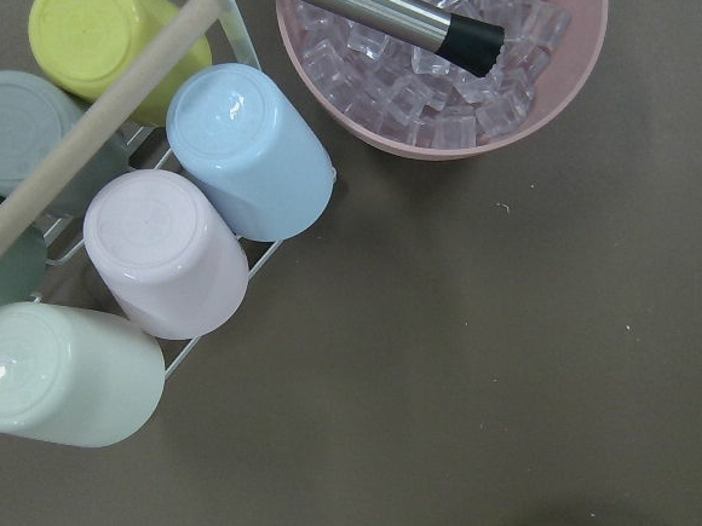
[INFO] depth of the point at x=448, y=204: 42 centimetres
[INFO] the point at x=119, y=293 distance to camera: 27 centimetres
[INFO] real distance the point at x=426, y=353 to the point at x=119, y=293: 22 centimetres
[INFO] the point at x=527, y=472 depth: 40 centimetres
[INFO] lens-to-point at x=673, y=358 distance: 41 centimetres
